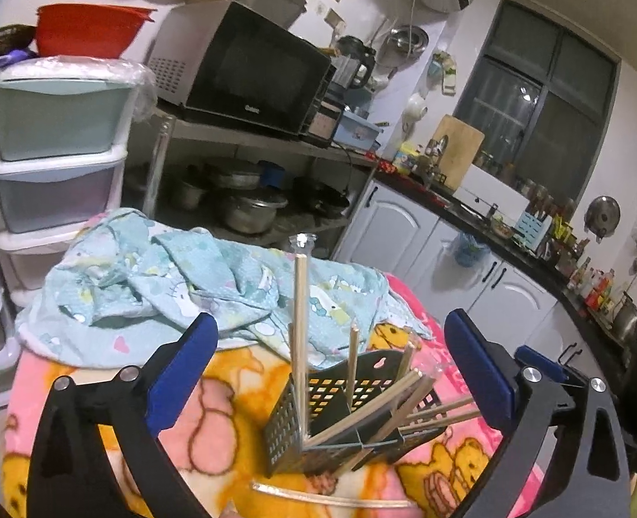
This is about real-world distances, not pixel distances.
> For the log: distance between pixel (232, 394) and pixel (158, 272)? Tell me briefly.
Estimated: 8.2 inches.
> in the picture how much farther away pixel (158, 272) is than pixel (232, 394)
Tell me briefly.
Just about 2.3 inches.
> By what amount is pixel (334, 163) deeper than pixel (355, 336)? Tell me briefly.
51.9 inches farther.
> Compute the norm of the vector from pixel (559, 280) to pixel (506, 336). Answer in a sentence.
They're about 20.9 inches apart.
